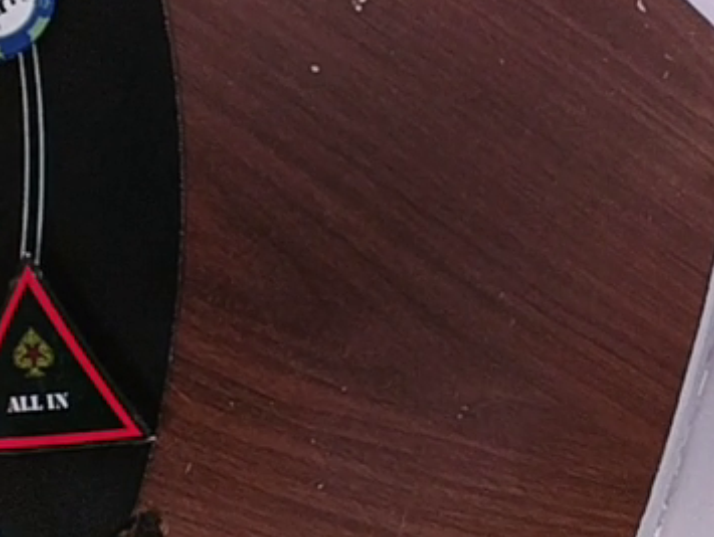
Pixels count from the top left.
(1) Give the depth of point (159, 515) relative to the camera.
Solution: Approx. 210 millimeters.
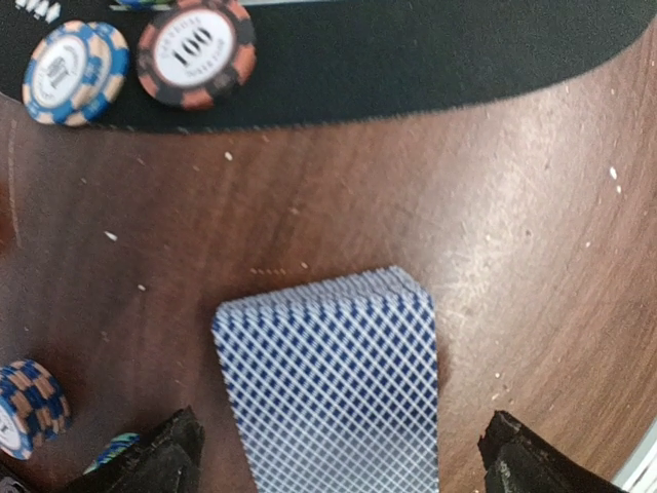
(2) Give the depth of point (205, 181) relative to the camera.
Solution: Approx. 103 millimeters.
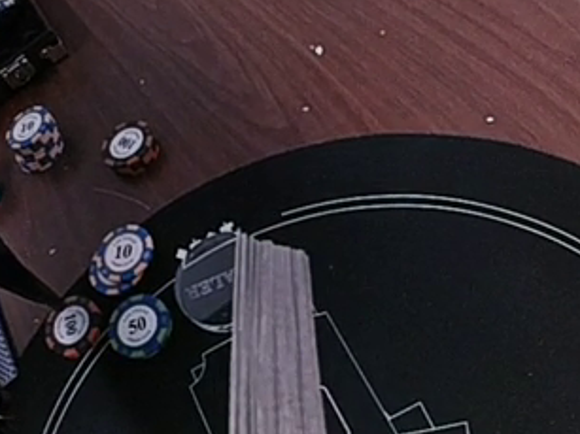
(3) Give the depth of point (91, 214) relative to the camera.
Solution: Approx. 433 millimeters.
